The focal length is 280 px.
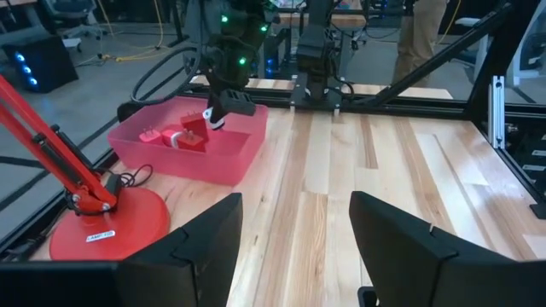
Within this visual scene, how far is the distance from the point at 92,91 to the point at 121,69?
2.520 ft

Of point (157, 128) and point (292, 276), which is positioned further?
point (157, 128)

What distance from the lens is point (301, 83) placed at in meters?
0.753

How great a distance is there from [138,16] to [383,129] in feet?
18.819

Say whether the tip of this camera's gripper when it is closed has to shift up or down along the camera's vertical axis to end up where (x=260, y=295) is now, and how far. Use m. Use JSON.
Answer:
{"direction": "down", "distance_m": 0.145}

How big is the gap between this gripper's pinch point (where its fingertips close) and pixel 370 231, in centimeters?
3.0

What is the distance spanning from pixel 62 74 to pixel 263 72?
2728 mm

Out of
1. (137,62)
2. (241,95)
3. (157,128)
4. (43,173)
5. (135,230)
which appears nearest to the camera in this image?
(135,230)

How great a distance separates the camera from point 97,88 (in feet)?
10.643

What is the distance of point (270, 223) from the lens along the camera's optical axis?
1.349 feet

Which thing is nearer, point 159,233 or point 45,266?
point 45,266

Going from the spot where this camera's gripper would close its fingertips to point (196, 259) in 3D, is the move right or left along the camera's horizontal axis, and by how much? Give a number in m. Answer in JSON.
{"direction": "left", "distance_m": 0.027}

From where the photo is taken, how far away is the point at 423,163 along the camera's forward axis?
0.522 m

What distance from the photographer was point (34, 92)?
10.443 ft

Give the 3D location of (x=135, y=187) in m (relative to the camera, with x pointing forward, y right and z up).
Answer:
(0.441, -0.224, -0.049)

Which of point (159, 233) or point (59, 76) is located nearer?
point (159, 233)

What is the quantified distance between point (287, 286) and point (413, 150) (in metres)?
0.386

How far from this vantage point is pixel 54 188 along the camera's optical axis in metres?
1.799

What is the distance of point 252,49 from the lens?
418 millimetres

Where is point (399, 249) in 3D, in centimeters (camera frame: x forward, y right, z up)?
(7.2, 3.3, -2.5)

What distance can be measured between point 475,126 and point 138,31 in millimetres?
5704

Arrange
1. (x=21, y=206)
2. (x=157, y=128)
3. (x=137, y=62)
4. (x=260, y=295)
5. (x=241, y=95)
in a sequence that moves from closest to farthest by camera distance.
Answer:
(x=260, y=295)
(x=241, y=95)
(x=157, y=128)
(x=21, y=206)
(x=137, y=62)

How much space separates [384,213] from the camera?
83 mm

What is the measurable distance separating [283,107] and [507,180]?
1.591ft

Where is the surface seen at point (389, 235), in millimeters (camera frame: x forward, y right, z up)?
(77, 32, -22)

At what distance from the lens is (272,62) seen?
243.5cm

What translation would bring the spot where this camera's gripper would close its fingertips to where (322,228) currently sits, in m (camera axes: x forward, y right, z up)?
(0.291, 0.058, -0.086)
